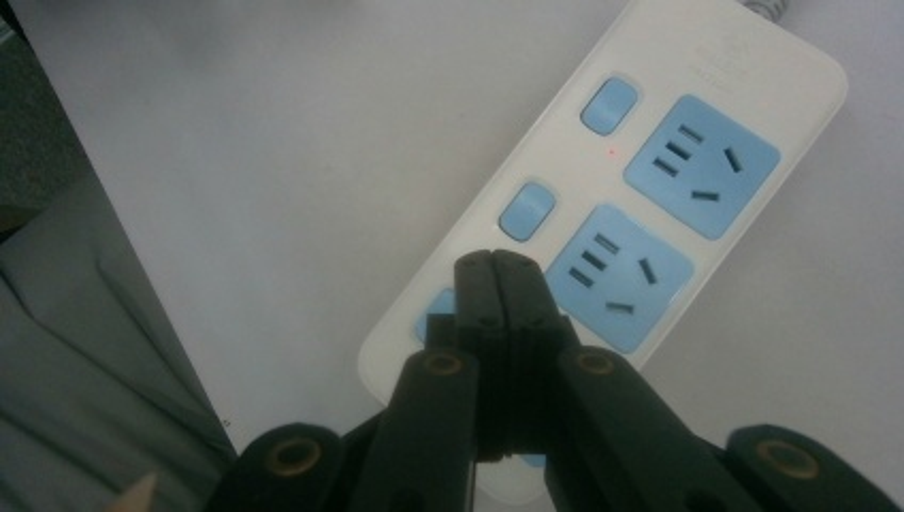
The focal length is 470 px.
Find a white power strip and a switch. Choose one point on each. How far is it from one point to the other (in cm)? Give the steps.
White power strip: at (640, 225), depth ~ 13.8 cm
Switch: at (527, 210), depth ~ 14.3 cm
Difference in the image plane ~ 3.3 cm
Depth difference = 14.3 - 13.8 = 0.5 cm
Total distance = sqrt(difference in the image plane**2 + depth difference**2) = sqrt(3.3**2 + 0.5**2) = 3.3 cm
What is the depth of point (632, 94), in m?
0.143
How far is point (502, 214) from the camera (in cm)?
14.4
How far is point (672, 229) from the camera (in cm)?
13.7
